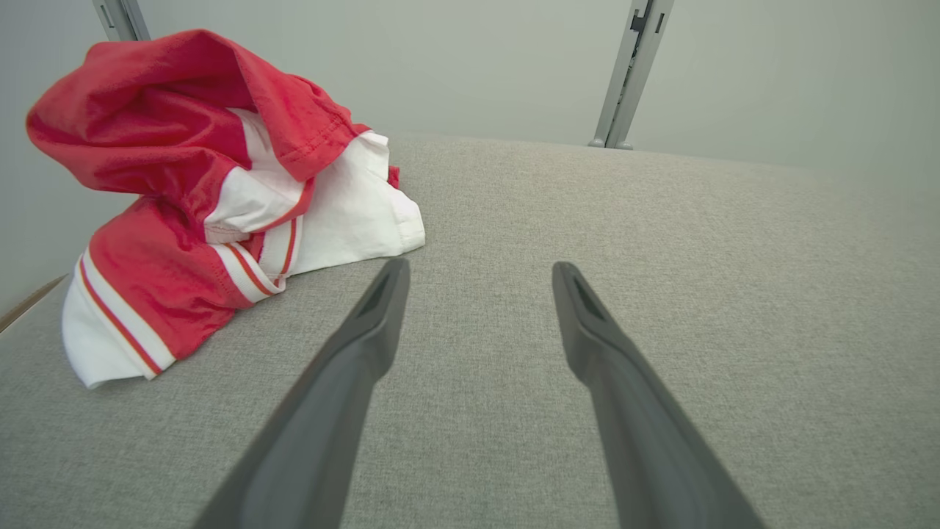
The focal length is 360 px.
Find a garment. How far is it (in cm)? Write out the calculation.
Pixel: (212, 198)
Edge pixels: (126, 42), (254, 303)
Apparent span = √((254 - 126)² + (303 - 42)²) = 291 px
Real span ≈ 16.1 cm
Distance from the camera = focal length · real span / apparent span = 360 · 16.1 / 291 = 19.9 cm
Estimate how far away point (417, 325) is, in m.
0.23
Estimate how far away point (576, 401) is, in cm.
20.3
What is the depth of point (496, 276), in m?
0.26
